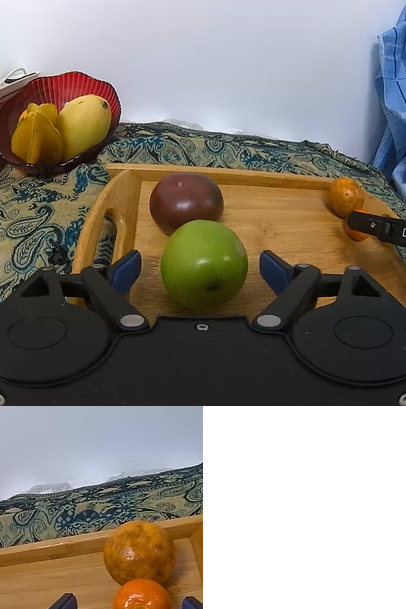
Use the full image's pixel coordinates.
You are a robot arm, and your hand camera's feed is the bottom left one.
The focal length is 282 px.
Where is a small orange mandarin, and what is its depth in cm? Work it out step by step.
Pixel: (141, 606)
Endpoints: (113, 606), (170, 608)
Span in pixels = sqrt((170 - 113)^2 + (608 - 606)^2) = 57 px
Real span ≈ 3.6 cm
Distance from the camera = focal length * real span / span in pixels = 282 * 3.6 / 57 = 17.8 cm
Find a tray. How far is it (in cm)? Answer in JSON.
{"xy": [20, 578], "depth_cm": 25.2}
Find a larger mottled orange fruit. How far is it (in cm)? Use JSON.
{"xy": [140, 552], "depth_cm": 18.7}
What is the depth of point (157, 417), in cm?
47.7
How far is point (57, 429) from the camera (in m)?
0.493
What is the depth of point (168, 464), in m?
0.521
